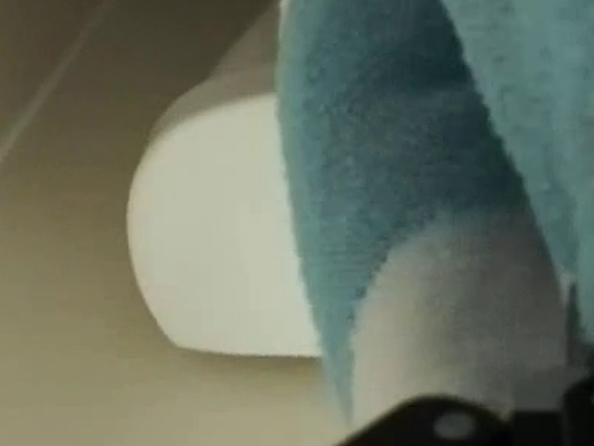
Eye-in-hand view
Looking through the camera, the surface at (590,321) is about 0.125 m away.
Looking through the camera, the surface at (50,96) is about 1.061 m away.
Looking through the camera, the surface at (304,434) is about 0.719 m away.
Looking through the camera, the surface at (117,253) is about 0.877 m away.
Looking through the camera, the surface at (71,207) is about 0.924 m away.
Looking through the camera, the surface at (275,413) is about 0.735 m away.
